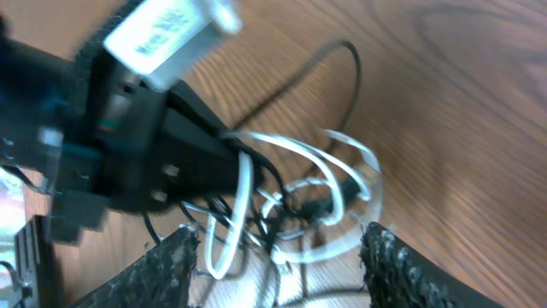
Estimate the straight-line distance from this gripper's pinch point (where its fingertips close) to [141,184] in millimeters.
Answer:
73

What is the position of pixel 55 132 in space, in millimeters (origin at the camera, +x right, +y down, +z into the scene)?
(-94, -9, 120)

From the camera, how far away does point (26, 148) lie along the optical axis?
4.69 inches

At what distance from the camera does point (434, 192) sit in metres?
0.252

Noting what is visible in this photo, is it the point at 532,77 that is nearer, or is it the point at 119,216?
the point at 532,77

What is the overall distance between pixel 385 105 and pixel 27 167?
0.977 ft

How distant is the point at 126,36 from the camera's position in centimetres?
9.8

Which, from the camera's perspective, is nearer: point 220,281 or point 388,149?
point 388,149

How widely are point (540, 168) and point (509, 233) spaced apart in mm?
59

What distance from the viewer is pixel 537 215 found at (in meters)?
0.216

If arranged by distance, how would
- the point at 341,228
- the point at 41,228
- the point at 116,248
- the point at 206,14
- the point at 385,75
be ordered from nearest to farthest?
1. the point at 206,14
2. the point at 341,228
3. the point at 385,75
4. the point at 116,248
5. the point at 41,228

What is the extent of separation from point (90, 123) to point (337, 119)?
25.6cm

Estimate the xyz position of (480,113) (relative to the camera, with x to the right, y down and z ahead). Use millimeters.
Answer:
(196, -37, 257)

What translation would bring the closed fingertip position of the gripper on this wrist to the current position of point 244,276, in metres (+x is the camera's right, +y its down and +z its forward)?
(-0.029, 0.102, 0.210)

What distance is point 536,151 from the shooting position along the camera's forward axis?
0.230 metres

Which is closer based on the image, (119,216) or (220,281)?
(220,281)

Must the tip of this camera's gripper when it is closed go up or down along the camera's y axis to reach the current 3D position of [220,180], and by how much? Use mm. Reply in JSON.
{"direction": "up", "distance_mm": 19}

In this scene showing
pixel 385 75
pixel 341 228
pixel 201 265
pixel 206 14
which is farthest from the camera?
pixel 201 265

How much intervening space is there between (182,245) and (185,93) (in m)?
0.095

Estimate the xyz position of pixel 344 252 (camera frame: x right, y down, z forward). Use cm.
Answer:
(7.1, 9.7, 26.9)

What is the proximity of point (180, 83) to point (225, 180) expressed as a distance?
0.201 feet

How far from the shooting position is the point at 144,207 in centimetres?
14.4

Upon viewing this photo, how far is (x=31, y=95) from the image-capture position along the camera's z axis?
0.381 ft

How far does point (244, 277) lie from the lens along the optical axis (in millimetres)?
305

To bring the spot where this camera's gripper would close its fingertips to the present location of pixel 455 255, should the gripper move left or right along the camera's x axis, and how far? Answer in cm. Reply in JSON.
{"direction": "right", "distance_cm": 15.4}

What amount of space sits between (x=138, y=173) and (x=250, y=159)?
0.224 ft

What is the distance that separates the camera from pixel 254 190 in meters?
0.176
